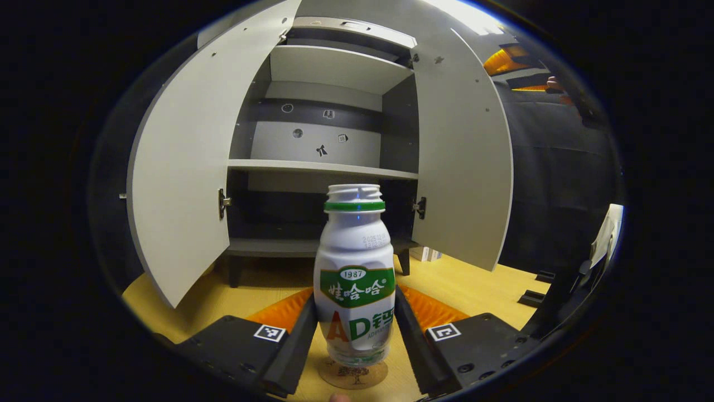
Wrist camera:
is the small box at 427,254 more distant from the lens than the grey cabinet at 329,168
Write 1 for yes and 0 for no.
1

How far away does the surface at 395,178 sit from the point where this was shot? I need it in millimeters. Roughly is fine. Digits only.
516

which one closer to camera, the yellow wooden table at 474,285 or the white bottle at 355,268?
white bottle

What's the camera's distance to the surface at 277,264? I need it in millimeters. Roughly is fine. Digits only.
500

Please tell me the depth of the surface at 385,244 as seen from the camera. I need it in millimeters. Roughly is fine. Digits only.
101

